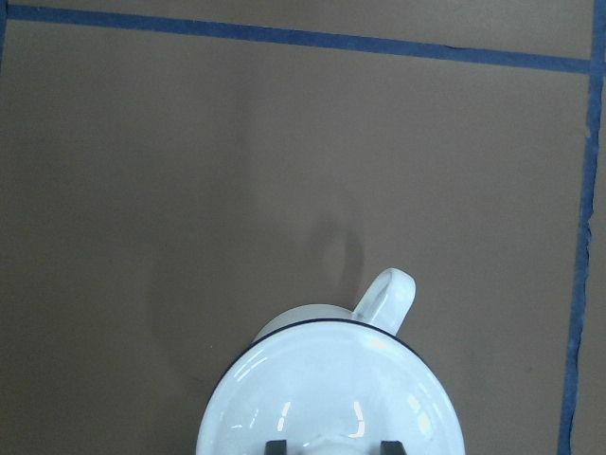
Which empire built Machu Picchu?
The Inca Empire built Machu Picchu.
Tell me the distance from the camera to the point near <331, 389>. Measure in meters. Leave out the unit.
0.165
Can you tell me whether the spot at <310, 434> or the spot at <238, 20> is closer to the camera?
spot at <310, 434>
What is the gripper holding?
Nothing clearly visible.
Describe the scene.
A round white object with a dark rim and a white handle, resembling an enamel mug, sits at the bottom of the view. It rests on a plain brownish-grey surface with blue lines along the top and right side.
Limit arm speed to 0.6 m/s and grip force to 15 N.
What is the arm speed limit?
0.6 m/s
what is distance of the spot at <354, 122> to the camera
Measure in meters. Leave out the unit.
0.288
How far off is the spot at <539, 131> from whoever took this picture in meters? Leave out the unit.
0.289
